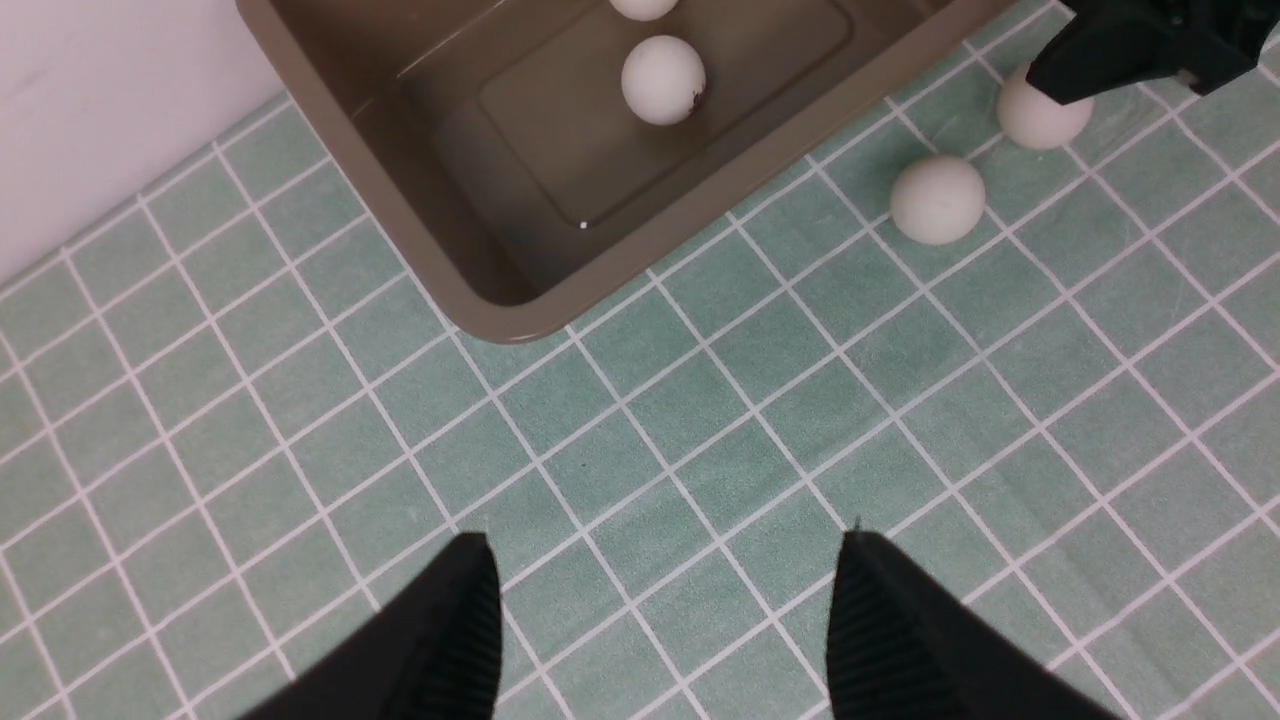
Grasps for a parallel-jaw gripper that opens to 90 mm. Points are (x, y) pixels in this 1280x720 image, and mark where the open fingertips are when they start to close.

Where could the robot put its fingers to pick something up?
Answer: [[605, 111], [728, 87]]

